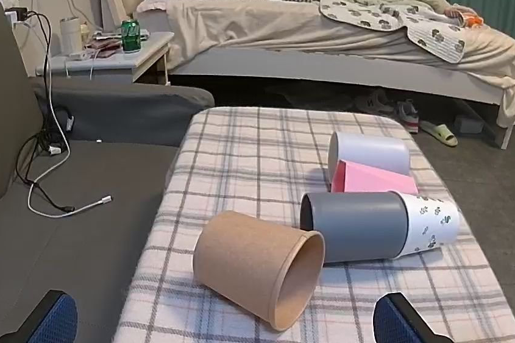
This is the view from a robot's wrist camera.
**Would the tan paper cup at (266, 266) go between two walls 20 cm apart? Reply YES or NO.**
YES

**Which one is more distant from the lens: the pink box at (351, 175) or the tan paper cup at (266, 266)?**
pink box

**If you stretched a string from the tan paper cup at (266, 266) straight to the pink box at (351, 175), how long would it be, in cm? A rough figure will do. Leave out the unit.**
18

